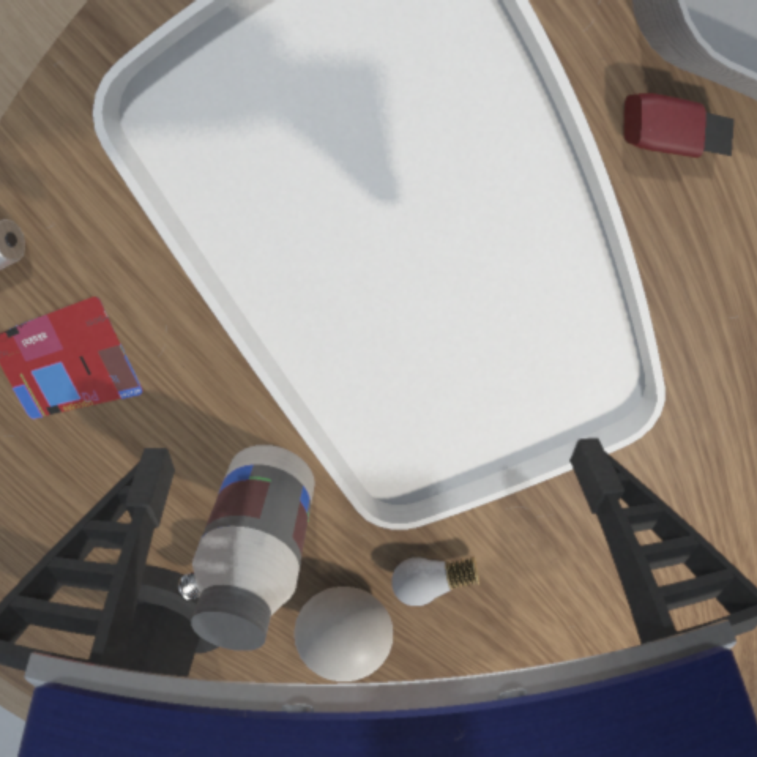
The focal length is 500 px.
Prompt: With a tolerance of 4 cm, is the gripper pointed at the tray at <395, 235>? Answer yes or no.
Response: yes

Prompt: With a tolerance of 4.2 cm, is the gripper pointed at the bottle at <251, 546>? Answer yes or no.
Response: no

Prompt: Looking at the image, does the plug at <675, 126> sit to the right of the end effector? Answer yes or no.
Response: yes

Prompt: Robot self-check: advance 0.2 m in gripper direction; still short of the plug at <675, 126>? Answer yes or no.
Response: no

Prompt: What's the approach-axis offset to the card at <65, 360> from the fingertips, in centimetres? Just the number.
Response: 10.1

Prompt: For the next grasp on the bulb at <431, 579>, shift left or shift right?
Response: right

